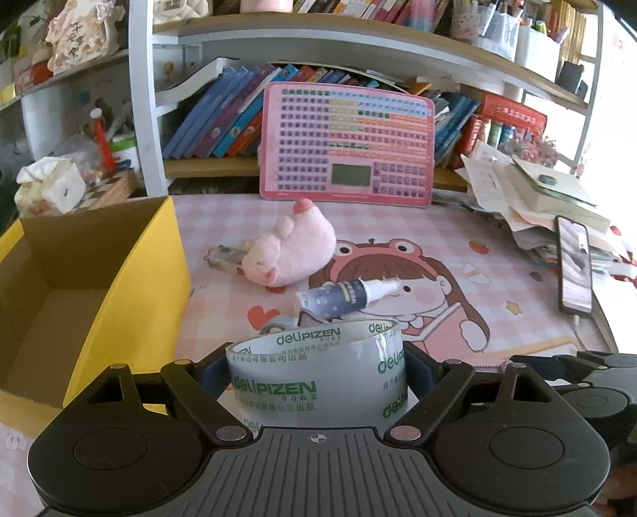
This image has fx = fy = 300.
> Estimate the offset from the camera to the pink plush pig in inches, expressed along x forward, y right, z down.
(12.1, -1.2, -0.9)
> What is the 3D position of the pink keyboard toy relative to the camera, given as x, y, z in inches with axes x forward, y right, z down?
(19.3, 1.9, -8.8)
